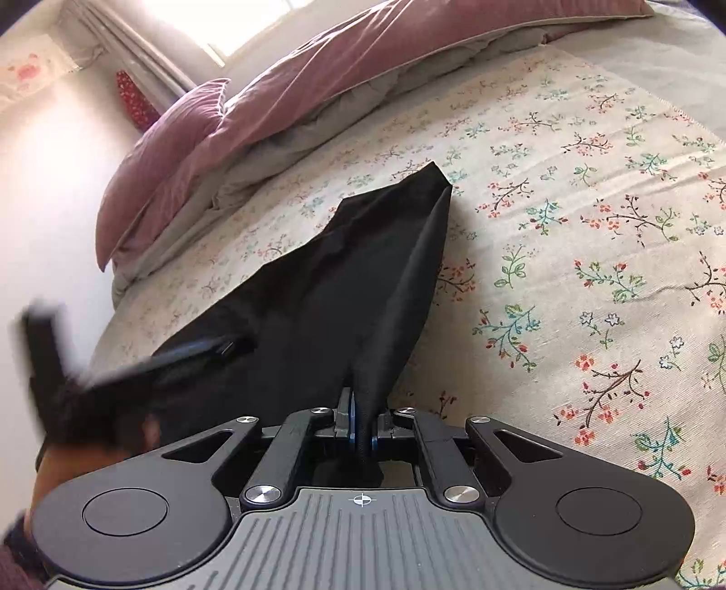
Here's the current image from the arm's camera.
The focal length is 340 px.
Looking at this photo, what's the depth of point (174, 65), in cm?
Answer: 158.9
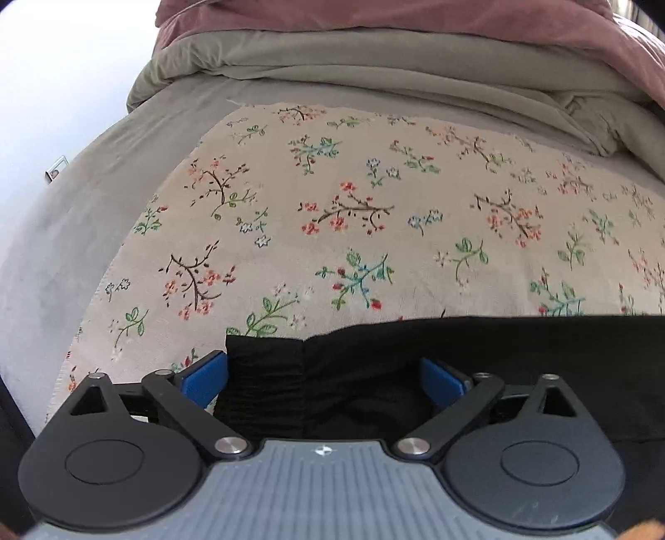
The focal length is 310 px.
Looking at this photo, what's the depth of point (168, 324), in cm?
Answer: 16.4
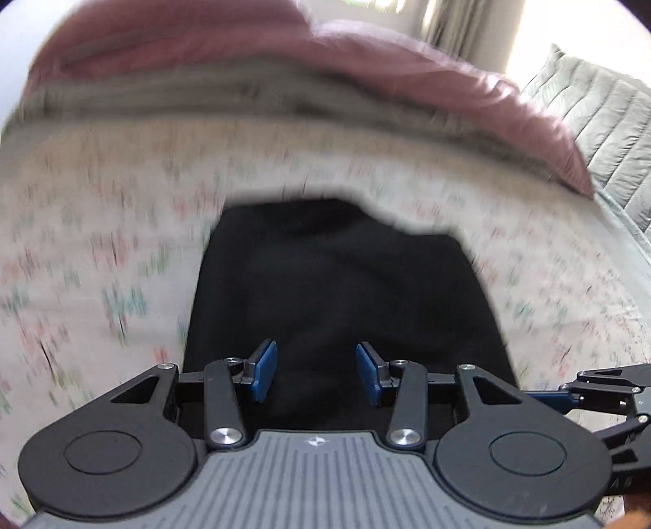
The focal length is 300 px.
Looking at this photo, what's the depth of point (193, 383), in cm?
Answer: 9.0
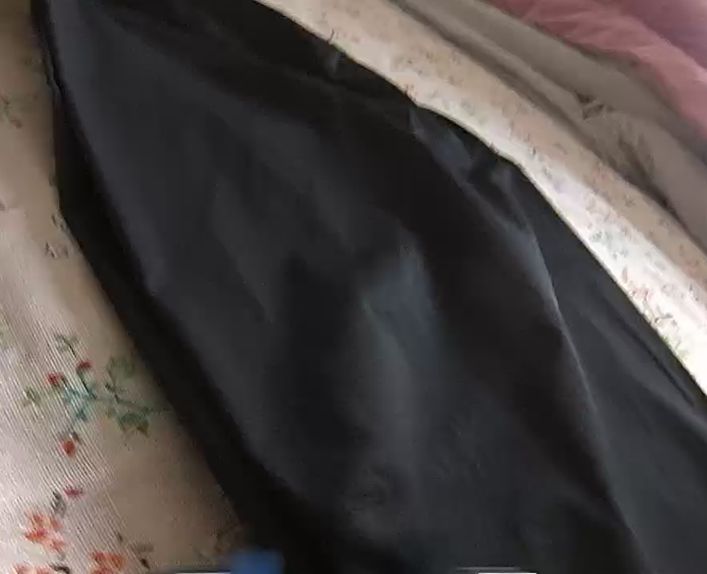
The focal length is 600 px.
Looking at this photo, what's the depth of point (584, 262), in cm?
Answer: 33.7
